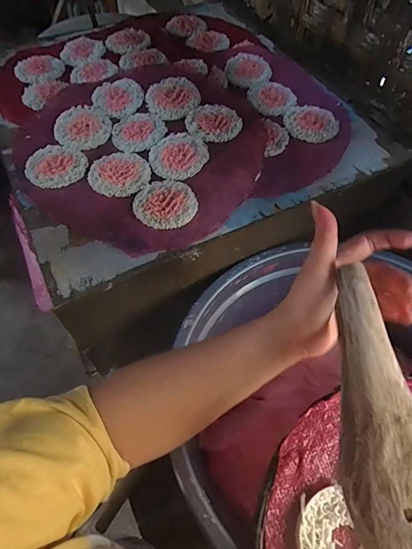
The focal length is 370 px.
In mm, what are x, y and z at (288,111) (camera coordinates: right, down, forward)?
(128, -251, 572)

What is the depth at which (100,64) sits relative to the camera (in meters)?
0.63

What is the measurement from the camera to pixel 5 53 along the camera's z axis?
2.095 ft

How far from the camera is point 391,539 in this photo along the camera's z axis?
0.706 ft

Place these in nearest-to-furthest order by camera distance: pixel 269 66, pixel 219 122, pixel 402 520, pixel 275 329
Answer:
pixel 402 520 → pixel 275 329 → pixel 219 122 → pixel 269 66

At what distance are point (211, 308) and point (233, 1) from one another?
0.98 metres

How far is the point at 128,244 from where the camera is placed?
44.0cm

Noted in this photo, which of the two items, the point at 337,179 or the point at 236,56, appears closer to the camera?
the point at 337,179

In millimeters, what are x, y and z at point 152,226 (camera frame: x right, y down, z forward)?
(-65, -59, 454)

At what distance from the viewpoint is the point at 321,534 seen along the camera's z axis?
1.100 feet

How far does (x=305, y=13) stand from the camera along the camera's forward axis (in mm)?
827

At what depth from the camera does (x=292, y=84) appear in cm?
61.4

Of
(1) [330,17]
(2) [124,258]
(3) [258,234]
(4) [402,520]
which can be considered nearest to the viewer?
(4) [402,520]

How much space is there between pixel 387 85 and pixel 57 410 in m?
0.81

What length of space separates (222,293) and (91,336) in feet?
0.58

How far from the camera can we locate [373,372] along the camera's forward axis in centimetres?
24.9

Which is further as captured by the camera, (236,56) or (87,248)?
(236,56)

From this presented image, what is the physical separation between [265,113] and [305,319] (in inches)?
15.76

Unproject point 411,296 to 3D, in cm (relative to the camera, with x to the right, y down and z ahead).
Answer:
(15.9, 1.7, 28.7)

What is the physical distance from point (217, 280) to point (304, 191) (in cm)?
16.4

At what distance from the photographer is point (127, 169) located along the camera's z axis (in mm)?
495

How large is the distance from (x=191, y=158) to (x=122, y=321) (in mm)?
238

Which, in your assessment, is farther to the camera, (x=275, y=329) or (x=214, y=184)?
(x=214, y=184)
